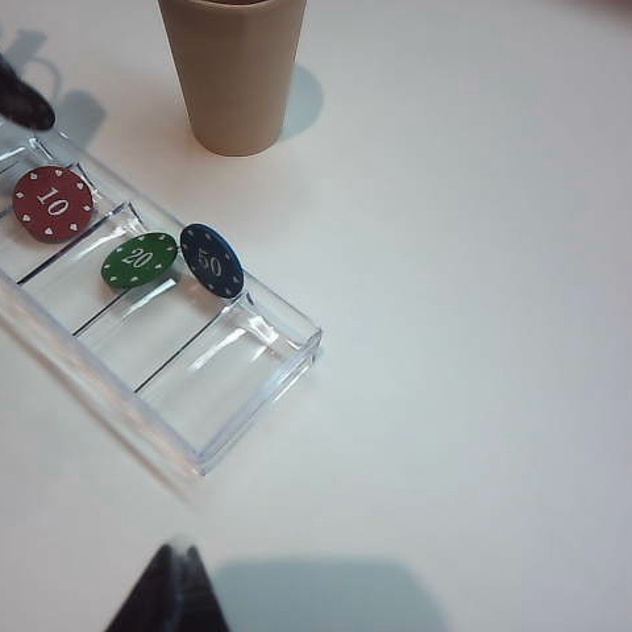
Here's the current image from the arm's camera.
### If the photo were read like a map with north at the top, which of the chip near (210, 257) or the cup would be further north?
the cup

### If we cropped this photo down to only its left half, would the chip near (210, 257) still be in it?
yes

